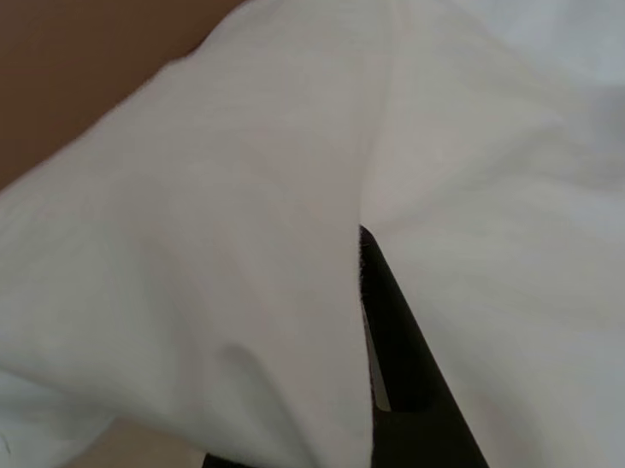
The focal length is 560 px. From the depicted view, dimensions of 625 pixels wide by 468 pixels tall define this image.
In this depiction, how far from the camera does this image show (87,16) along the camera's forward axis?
1.00m

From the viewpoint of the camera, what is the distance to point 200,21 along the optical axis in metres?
1.30

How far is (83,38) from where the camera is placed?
1.01m

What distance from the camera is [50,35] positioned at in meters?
0.95

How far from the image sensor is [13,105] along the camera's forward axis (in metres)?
0.94

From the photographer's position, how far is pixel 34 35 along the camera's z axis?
36.11 inches
